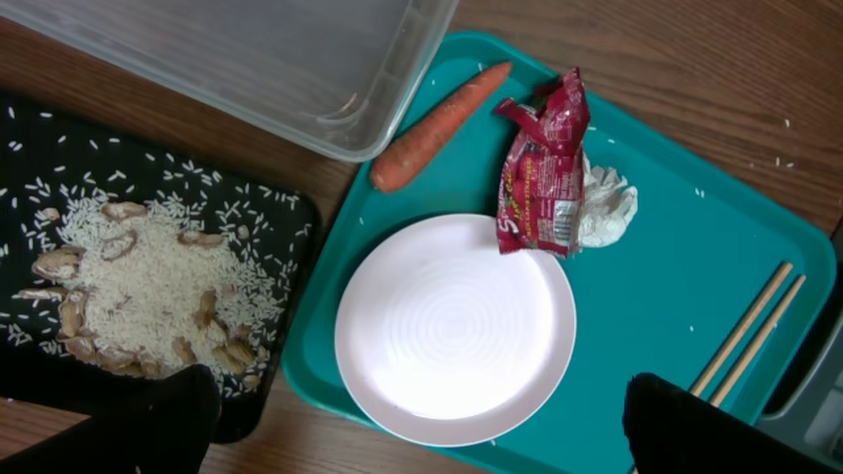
**Answer right or left: which side of the gripper is the teal tray at <668, 285> on in the image?**
right

**Does the carrot appear to the left or to the right of the teal tray at <668, 285> in the frame?**
left

**If we moved the black tray at <45, 379> instead of the camera, which way sideways would it need to go to be horizontally centred in the photo?**
right

**If the robot picked up the black tray at <45, 379> and carried it over to the teal tray at <668, 285>, would it move up or down in the image?**
up

**In this photo, which way must the teal tray at <668, 285> travel vertically to reach the carrot: up or down?**
up

**Suppose the gripper extends 33 centimetres forward. Do the fingertips end up beyond the point level with the black tray at <45, 379>?**
yes

